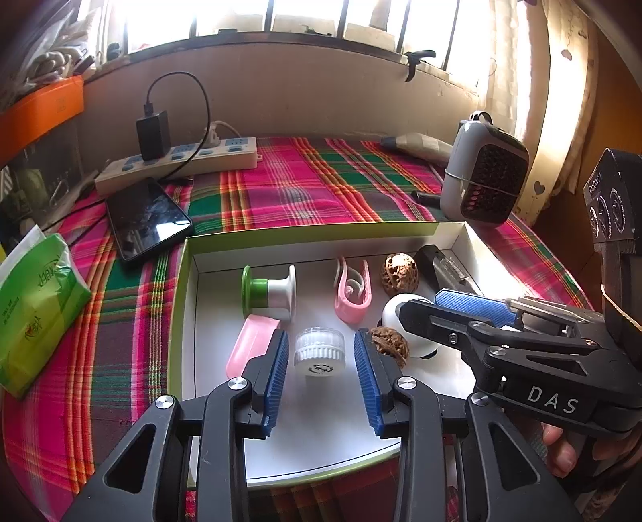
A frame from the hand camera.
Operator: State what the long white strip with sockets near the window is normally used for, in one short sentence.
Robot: It is used to supply mains power to several plugged-in devices.
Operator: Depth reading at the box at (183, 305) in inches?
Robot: ~5.0 inches
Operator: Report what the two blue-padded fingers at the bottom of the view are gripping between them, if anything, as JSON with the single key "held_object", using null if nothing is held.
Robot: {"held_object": null}
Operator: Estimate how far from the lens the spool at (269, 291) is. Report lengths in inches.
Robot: ~5.5 inches
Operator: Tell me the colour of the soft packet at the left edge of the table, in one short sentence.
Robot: The packet is mostly bright green.
